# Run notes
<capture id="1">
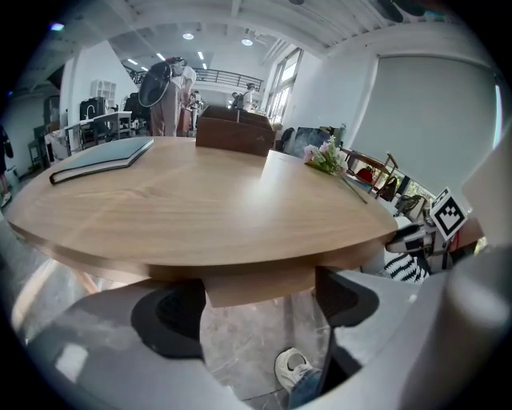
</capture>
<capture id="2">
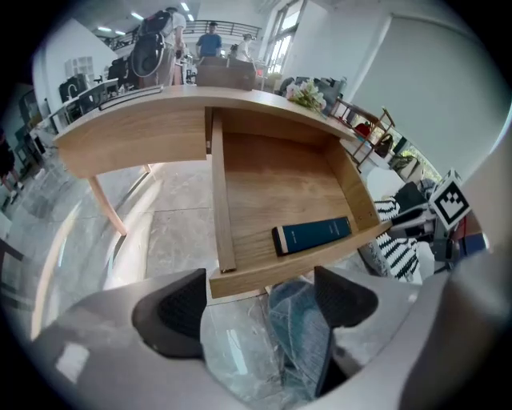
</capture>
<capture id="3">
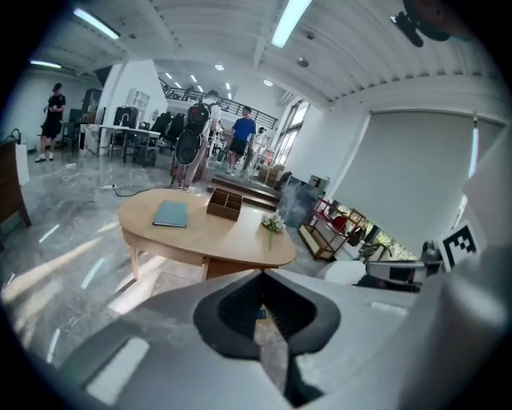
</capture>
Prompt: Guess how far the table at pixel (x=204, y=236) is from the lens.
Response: 499 mm

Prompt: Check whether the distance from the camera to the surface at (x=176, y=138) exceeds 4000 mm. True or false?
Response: false

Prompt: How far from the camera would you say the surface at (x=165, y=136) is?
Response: 2493 mm

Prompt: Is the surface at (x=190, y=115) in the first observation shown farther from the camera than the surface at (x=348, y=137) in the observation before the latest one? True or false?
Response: true

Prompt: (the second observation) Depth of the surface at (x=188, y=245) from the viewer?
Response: 415 mm

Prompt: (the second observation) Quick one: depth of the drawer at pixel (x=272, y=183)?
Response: 230 mm

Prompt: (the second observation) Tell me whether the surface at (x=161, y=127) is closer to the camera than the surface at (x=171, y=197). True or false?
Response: true

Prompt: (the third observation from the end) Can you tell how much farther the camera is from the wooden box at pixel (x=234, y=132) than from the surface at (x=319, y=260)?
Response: 168 mm

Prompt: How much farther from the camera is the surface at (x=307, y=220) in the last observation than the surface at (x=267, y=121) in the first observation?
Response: 1723 mm

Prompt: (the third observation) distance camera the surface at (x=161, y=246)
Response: 390 mm

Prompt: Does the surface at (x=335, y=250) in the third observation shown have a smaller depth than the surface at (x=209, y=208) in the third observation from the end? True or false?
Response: false

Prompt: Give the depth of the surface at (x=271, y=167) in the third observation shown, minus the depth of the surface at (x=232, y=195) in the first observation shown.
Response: 3743 mm

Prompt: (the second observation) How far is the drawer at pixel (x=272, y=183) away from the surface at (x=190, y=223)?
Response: 411 mm

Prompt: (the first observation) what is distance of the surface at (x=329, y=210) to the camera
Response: 131 mm

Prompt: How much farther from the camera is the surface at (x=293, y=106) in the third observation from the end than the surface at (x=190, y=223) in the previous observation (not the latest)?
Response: 2120 mm

